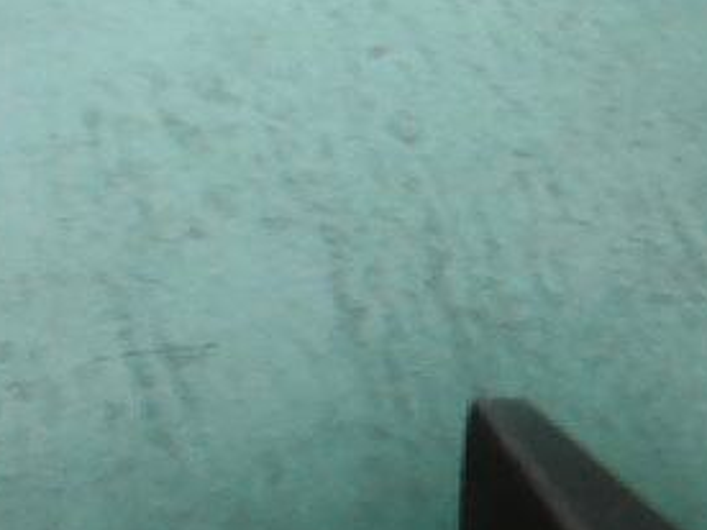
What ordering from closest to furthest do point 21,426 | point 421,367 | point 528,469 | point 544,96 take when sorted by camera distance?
point 528,469 < point 21,426 < point 421,367 < point 544,96

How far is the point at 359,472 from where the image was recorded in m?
0.283

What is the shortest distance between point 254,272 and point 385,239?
0.037 meters

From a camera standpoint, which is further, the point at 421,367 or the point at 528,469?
the point at 421,367

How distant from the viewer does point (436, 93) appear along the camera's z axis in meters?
0.344

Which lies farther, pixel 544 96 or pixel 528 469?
pixel 544 96

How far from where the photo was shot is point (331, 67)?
1.096ft

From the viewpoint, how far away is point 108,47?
309 mm

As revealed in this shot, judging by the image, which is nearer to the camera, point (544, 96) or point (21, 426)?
point (21, 426)

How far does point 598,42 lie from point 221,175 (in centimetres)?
13.3

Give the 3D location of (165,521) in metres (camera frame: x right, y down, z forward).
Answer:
(-0.038, 0.052, 0.259)

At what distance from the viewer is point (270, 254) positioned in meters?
0.299

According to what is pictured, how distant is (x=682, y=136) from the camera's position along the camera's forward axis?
373 mm

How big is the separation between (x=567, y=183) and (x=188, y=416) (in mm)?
131

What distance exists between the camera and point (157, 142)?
0.302m

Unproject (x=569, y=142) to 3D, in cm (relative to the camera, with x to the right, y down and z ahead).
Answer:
(5.9, -3.4, 35.5)

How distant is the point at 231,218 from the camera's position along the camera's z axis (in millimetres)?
299

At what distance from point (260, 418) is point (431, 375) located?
0.046 meters

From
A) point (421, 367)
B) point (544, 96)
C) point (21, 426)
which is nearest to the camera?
point (21, 426)

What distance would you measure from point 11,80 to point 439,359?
0.121m

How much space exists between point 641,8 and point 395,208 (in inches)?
4.79

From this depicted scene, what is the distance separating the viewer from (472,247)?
32.5cm

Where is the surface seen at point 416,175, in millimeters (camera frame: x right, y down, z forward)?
(16, -23, 328)
